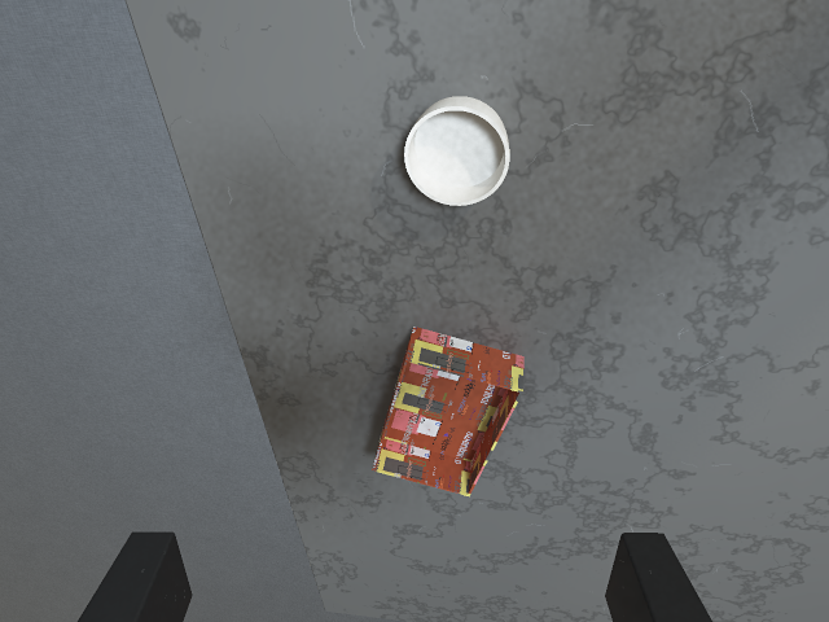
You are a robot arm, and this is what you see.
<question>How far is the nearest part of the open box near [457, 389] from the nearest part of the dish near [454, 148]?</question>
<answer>4.0 in.</answer>
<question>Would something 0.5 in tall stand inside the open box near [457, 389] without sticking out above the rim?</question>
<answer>Yes.</answer>
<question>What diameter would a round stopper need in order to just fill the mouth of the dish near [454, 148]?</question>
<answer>1.8 in.</answer>
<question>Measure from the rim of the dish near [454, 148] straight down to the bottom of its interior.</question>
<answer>0.6 in.</answer>
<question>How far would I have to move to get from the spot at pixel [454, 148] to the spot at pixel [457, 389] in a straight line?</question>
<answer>6.9 in.</answer>
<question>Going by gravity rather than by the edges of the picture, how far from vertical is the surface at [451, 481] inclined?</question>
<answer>0 deg.</answer>
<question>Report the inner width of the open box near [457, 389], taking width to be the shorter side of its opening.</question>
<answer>2.8 in.</answer>
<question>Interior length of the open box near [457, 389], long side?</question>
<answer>4.5 in.</answer>
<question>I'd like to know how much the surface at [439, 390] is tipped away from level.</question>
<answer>0 deg.</answer>
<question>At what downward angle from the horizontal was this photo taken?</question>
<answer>50 deg.</answer>
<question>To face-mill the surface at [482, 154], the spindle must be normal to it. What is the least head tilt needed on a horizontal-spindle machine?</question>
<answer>90 deg.</answer>
